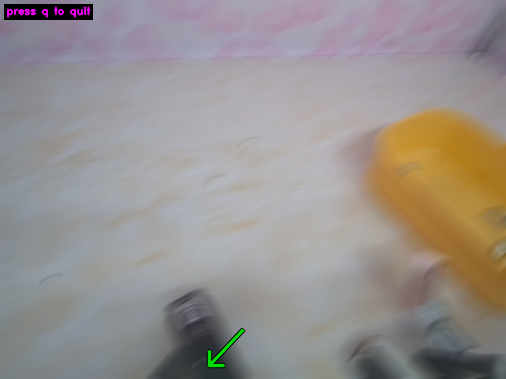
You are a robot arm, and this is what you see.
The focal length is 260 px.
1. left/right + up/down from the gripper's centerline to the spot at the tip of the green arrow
The horizontal and vertical correction to target the spot at the tip of the green arrow is 43 mm left and 81 mm down.
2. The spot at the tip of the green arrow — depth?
The estimated depth of the spot at the tip of the green arrow from the camera is 181 mm.
